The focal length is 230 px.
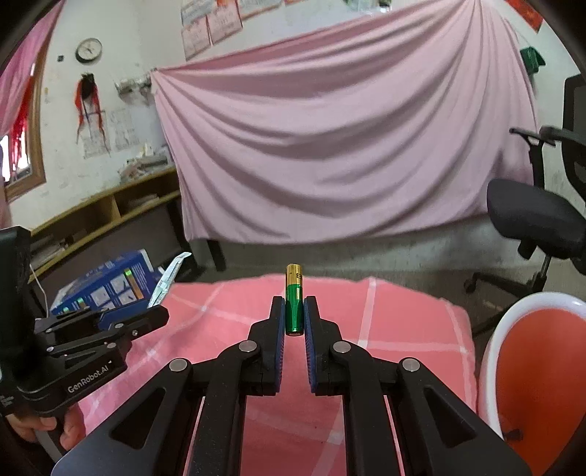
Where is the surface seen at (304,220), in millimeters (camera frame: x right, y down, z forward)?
(57, -107, 988)

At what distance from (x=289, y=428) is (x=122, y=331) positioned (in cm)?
13.4

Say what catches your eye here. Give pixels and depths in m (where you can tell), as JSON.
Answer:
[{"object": "white-rimmed orange bin", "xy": [531, 366]}, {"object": "battery", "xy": [294, 300], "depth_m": 0.115}]

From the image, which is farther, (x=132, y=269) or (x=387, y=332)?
(x=132, y=269)

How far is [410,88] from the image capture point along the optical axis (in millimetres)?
602

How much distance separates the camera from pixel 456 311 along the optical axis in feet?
0.665

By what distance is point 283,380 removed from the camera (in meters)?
0.164

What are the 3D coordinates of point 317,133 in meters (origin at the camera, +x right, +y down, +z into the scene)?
(0.104, -0.438, 0.801)

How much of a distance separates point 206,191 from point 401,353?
1094 millimetres

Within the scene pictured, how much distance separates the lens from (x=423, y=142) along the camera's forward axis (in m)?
0.689

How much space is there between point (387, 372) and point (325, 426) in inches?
3.80

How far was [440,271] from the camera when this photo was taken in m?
0.925

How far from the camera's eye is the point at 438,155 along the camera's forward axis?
0.677m

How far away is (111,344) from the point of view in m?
0.099

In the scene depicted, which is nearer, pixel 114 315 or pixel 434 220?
pixel 114 315

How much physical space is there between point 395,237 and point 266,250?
0.677 meters

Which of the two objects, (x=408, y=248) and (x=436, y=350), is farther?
(x=408, y=248)

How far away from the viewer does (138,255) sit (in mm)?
281
